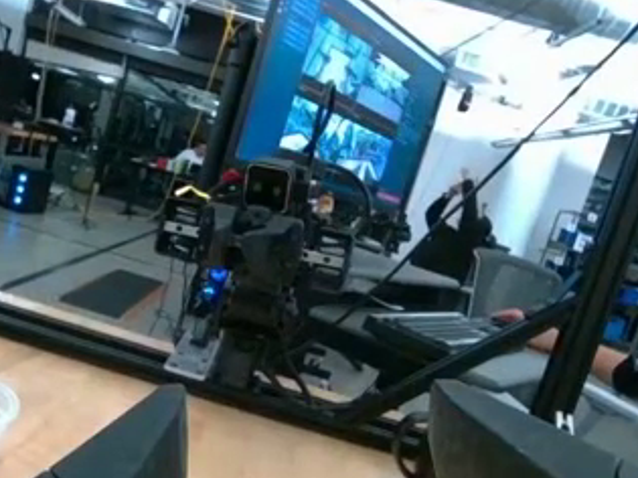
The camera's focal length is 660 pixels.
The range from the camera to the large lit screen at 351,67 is 4.6 ft.
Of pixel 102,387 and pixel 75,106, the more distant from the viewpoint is pixel 75,106.
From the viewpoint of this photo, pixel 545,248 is 17.5 ft away.
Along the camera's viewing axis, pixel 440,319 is 4.1 ft out.
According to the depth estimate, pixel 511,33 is 17.1 ft from the camera.
